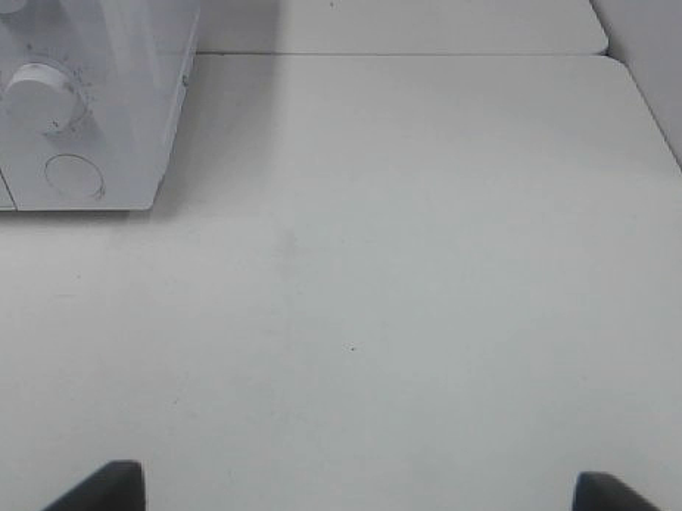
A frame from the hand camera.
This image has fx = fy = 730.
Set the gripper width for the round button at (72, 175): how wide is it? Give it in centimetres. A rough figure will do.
4 centimetres

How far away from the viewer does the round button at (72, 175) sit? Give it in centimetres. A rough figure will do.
48 centimetres

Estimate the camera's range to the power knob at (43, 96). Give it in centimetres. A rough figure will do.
42 centimetres

